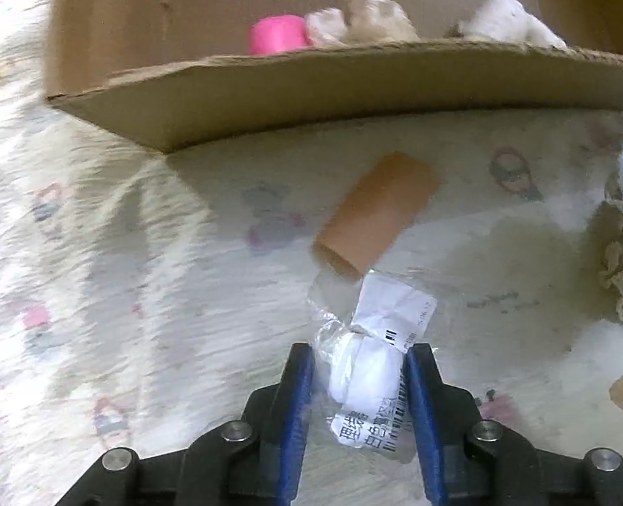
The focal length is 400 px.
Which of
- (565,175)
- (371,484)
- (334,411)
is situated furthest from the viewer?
(565,175)

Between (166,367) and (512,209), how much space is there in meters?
0.153

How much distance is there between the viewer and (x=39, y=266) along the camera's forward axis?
14.7 cm

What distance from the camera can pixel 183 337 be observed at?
140 millimetres

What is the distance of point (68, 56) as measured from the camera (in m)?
0.081

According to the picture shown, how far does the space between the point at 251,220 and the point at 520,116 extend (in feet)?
0.433

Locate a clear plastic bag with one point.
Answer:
(369, 380)

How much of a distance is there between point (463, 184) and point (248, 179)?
88 mm

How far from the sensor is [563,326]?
5.49 inches

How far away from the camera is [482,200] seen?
156 millimetres

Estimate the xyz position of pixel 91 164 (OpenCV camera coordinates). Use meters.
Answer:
(-0.096, -0.037, 0.152)

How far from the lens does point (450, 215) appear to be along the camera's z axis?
6.09 inches

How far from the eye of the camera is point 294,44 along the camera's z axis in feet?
0.451

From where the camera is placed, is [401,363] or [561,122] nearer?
[401,363]

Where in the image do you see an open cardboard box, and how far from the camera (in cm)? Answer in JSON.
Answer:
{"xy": [339, 93], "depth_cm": 11.5}

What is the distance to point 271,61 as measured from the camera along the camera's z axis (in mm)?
80

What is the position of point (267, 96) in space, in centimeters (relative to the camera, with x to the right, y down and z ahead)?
(-1.3, -4.5, 10.9)

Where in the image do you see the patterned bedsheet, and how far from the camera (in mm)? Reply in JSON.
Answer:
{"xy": [59, 262], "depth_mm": 144}

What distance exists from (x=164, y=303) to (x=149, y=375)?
0.028 meters

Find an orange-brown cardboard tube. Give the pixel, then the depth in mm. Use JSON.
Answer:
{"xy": [375, 213], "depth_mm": 151}

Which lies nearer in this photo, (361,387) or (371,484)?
(361,387)
